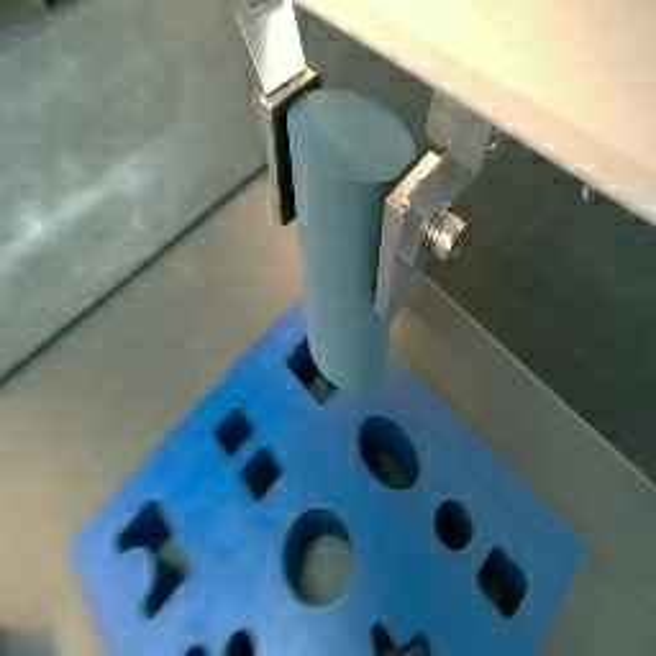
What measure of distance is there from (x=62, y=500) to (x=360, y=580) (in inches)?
10.22

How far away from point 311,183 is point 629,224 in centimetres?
21.9

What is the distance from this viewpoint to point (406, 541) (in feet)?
0.778

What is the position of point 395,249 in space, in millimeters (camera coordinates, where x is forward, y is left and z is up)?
(111, -21, 16)

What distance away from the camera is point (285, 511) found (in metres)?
0.255

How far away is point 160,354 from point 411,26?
0.362 m

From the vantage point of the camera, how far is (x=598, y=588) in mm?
255

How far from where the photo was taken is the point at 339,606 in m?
0.226

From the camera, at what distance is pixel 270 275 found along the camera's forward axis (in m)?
0.417

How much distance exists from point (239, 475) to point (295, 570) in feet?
0.206

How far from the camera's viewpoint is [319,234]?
12.4 cm

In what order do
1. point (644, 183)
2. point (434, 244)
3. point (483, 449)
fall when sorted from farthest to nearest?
point (483, 449), point (434, 244), point (644, 183)

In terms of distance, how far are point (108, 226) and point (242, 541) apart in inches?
12.44

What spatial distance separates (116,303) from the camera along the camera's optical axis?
0.428m

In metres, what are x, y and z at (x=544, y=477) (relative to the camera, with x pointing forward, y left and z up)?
(0.289, -0.163, -0.082)

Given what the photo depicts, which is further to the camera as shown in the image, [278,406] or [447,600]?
[278,406]

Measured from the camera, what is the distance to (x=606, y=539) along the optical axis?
26.7 centimetres

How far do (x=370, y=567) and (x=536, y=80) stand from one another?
0.216m

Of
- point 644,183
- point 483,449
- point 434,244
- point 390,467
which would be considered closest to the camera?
point 644,183

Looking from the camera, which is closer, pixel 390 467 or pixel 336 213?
pixel 336 213

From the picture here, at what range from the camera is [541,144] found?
70 millimetres

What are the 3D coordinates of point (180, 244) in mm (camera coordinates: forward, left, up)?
(455, 160, 71)

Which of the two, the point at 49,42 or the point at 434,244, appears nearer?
the point at 434,244
